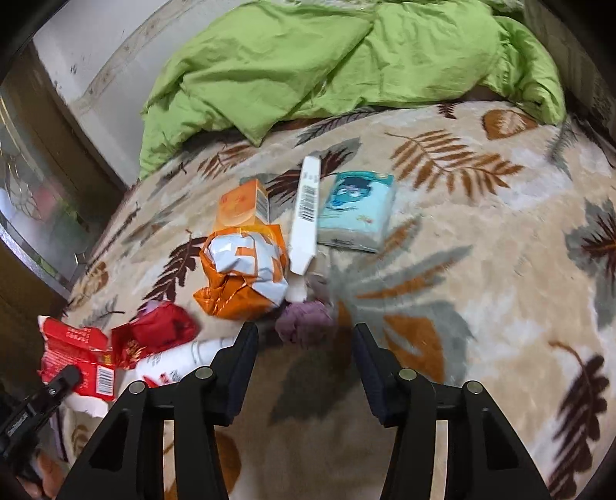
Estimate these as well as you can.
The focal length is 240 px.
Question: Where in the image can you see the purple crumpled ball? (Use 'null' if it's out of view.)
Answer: (305, 321)

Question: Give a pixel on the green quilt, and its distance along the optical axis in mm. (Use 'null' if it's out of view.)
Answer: (308, 65), 279 millimeters

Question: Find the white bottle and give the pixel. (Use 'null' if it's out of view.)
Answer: (180, 362)

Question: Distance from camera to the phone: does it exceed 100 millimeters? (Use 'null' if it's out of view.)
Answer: null

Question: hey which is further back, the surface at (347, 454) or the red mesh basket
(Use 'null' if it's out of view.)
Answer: null

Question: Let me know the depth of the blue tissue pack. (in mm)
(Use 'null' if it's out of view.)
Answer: 162

